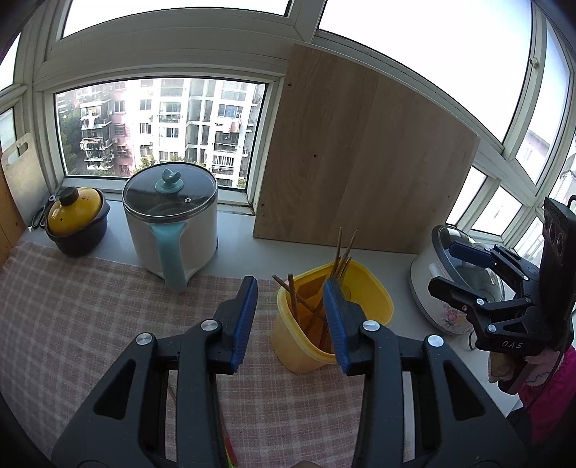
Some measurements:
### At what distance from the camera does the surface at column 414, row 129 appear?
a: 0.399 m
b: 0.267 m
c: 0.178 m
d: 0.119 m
a

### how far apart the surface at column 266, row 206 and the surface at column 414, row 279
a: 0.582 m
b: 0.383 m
b

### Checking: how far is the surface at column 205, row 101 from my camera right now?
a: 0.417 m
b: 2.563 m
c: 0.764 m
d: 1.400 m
a

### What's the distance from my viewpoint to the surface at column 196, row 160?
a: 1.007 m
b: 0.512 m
b

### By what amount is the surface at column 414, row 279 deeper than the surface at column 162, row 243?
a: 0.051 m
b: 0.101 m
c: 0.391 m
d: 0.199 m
d

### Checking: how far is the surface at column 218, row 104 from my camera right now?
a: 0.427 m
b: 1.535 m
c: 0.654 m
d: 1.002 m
a

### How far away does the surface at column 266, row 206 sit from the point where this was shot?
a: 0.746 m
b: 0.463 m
b

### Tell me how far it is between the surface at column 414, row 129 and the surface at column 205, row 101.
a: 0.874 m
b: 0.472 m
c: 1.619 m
b

